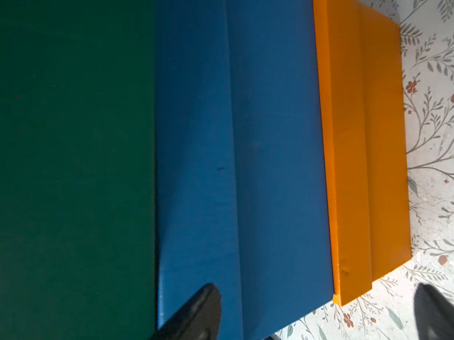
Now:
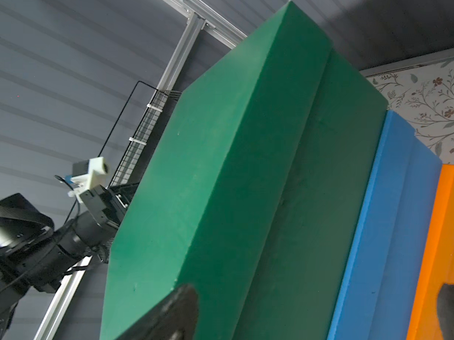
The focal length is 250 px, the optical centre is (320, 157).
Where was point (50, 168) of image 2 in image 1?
out of view
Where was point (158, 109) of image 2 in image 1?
hidden
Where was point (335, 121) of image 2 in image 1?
out of view
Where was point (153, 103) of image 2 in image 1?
hidden
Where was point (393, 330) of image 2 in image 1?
[297, 211]
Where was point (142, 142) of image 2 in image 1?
hidden
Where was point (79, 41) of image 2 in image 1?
out of view
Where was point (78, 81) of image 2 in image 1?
out of view
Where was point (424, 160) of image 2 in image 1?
out of view
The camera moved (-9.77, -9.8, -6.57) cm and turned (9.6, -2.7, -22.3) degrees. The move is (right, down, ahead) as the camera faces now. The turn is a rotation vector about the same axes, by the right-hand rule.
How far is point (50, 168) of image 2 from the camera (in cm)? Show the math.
Match in image 1: out of view, so can't triangulate
Depth by eye ≈ 54.7 cm
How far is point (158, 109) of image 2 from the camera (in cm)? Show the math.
Match in image 1: hidden, so can't triangulate
Depth by eye ≈ 64.7 cm
